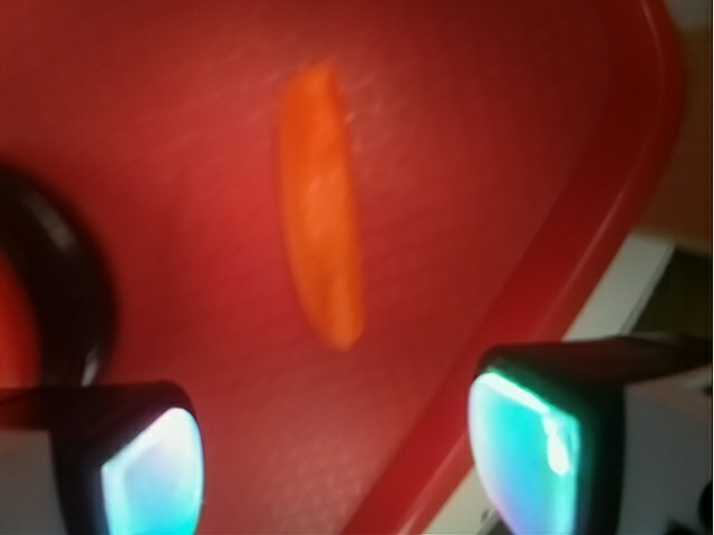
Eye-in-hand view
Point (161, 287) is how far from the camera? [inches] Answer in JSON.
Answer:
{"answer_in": 3.9}
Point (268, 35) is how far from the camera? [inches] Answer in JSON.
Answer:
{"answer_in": 3.5}
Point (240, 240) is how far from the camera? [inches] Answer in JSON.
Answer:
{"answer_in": 3.9}
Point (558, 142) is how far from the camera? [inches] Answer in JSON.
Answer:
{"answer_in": 4.0}
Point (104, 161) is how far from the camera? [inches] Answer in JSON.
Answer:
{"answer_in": 3.6}
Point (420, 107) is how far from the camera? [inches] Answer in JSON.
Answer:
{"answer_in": 3.8}
